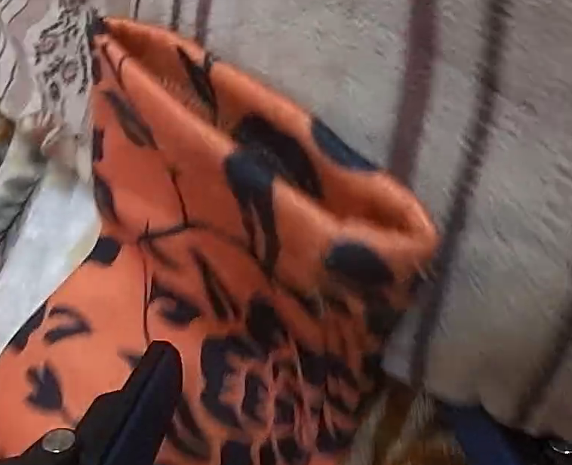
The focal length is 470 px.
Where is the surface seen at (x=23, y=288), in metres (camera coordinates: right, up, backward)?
(-0.139, -0.030, -0.217)

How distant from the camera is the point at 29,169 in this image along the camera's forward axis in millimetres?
272

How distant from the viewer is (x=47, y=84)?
0.688ft

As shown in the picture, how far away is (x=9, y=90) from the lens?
24.3cm

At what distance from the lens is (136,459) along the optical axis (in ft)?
0.26

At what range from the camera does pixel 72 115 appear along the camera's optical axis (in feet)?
0.65

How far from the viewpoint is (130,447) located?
0.08 meters

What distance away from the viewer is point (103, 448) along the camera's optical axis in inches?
2.77

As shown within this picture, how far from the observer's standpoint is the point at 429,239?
75 millimetres

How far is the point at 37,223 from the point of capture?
239 millimetres
